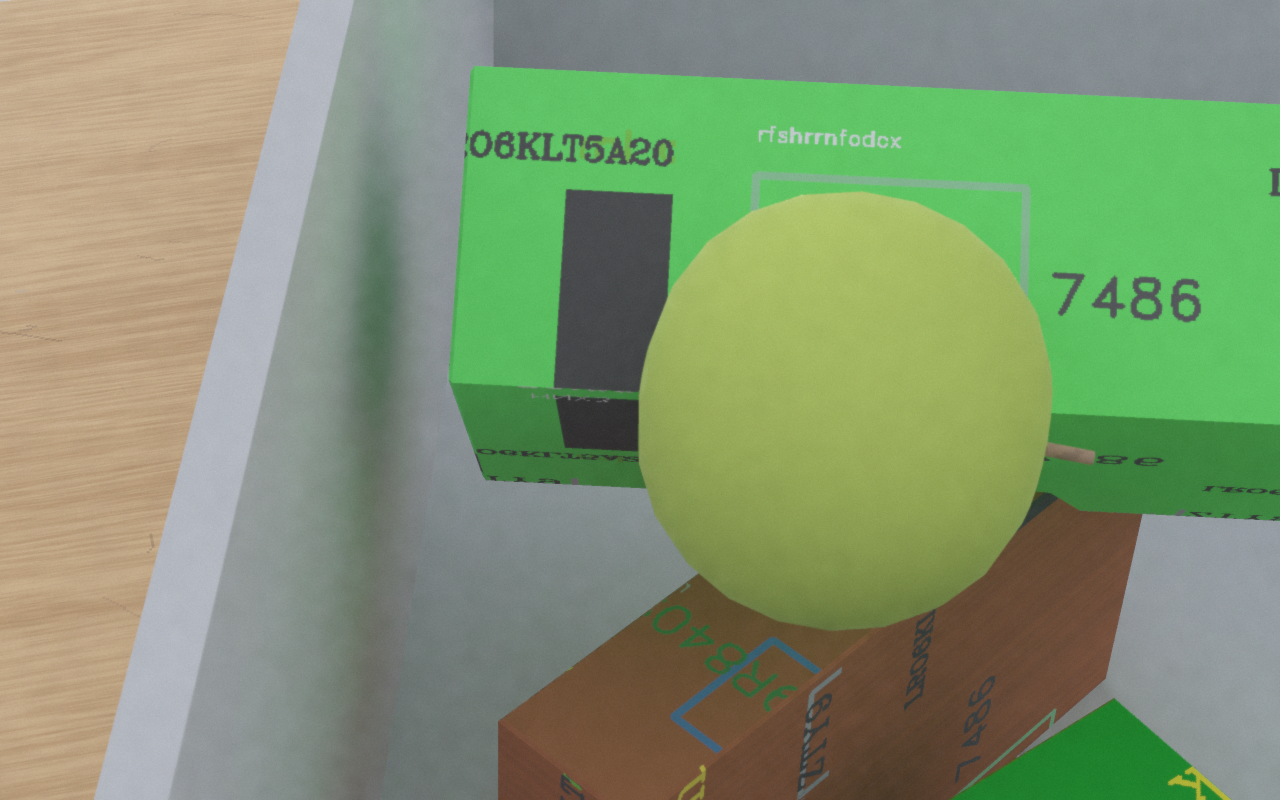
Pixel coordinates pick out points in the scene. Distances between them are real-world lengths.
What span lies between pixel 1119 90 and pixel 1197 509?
277 millimetres

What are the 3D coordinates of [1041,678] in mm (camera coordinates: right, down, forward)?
(95, 66, 642)

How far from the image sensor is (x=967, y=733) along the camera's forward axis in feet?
2.046

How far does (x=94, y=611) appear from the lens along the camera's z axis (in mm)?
686

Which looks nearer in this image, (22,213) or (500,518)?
(500,518)

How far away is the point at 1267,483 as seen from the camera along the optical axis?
0.566 m

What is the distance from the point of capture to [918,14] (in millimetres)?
830

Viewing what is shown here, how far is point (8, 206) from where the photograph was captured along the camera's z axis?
80.6 centimetres

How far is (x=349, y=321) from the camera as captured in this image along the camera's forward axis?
1.727 ft

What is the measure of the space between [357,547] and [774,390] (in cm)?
15.0

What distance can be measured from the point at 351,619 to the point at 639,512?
167mm

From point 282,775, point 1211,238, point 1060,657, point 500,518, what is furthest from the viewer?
point 500,518

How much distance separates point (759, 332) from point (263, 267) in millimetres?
82

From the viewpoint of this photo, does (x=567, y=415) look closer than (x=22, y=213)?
Yes

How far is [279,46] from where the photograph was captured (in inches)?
34.31

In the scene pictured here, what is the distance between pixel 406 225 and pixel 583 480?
0.073 m

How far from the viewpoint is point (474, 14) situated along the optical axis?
769 millimetres

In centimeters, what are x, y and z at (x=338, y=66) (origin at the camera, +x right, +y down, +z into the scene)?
(-5.4, -6.0, 48.8)

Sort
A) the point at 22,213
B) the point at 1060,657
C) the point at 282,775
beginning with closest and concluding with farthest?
the point at 282,775 → the point at 1060,657 → the point at 22,213

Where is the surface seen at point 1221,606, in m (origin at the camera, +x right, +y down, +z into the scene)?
(0.150, 0.053, 0.697)

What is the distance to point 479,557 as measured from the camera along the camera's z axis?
70.1 cm

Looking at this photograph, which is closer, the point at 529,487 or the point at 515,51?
the point at 529,487

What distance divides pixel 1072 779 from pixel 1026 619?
61mm
